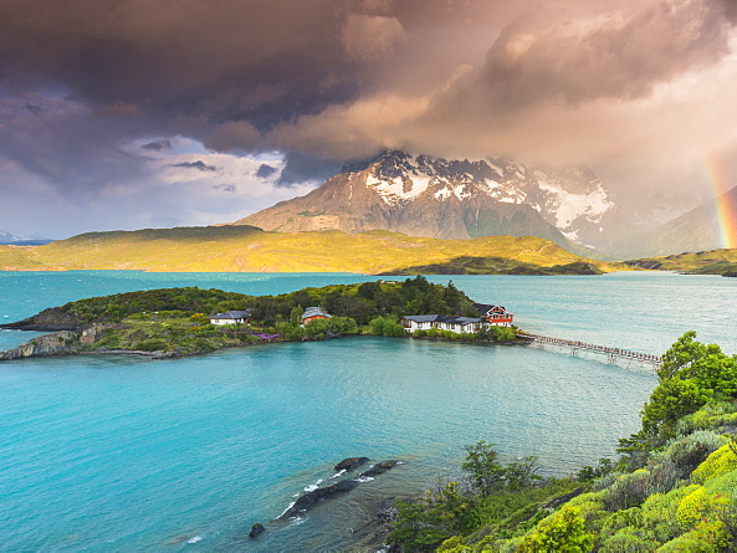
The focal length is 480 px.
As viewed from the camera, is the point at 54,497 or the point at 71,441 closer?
the point at 54,497

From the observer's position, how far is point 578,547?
11995 mm

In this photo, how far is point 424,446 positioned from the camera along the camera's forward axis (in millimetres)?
45246

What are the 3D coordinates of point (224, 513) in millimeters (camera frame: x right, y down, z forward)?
(-9220, 16143, 35284)

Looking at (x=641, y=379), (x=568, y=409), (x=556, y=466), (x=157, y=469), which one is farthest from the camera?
(x=641, y=379)

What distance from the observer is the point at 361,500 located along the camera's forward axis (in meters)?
35.3

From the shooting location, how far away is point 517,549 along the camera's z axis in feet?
45.6

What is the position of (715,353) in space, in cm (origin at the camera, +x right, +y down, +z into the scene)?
(2674, 602, 3285)

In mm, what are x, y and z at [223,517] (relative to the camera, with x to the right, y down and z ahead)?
(-9161, 16146, 34762)

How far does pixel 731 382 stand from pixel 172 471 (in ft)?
145

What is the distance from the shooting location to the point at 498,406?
55869 millimetres

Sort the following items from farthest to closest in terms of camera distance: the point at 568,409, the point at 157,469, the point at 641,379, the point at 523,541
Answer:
1. the point at 641,379
2. the point at 568,409
3. the point at 157,469
4. the point at 523,541

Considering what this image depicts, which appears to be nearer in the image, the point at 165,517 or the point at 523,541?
the point at 523,541

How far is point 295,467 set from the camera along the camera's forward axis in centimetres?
4265

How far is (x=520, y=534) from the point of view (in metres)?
18.1

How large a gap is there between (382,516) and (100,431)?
120ft

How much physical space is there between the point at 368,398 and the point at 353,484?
2627cm

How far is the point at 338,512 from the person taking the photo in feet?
111

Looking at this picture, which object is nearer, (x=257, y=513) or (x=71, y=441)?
(x=257, y=513)

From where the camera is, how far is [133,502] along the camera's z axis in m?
38.5

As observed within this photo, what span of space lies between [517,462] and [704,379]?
50.7ft

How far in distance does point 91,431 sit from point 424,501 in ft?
131

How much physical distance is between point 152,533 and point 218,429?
2076cm
